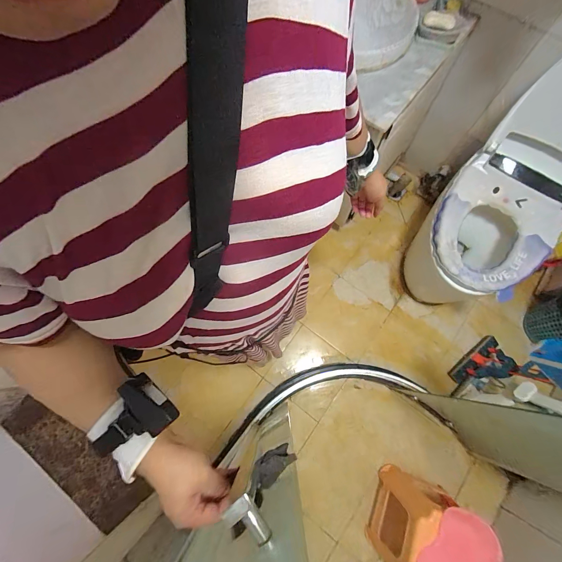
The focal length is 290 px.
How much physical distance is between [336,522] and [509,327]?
1150mm

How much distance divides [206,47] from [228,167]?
0.074 m

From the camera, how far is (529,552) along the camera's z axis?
3.113 feet

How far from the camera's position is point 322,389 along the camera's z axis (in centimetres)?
132.2

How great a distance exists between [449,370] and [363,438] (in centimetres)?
48.2

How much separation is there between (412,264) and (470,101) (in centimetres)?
71.6

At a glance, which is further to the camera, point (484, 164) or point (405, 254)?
point (405, 254)

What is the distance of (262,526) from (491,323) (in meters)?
1.495

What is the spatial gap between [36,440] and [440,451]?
1.722 m

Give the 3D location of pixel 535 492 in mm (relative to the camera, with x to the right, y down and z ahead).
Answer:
(904, 748, 1018)

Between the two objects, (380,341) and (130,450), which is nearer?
(130,450)

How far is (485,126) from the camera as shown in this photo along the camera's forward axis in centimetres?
120.7

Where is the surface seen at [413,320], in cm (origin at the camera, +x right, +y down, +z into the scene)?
(64.3, 19.2, 139.9)

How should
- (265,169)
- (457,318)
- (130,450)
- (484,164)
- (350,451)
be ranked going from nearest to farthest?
(265,169), (130,450), (484,164), (350,451), (457,318)

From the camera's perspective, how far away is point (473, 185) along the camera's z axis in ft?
3.689

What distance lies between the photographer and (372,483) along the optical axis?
46.08 inches

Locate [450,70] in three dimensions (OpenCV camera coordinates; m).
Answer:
(0.678, -0.839, 1.149)

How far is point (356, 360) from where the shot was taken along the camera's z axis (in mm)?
1308

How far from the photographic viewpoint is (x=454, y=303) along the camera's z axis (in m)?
1.428

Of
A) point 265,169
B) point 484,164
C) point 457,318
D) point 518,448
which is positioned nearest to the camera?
point 265,169

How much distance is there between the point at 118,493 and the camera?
117.4 centimetres

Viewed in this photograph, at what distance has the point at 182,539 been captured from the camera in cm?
93.9

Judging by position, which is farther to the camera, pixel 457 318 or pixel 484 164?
pixel 457 318
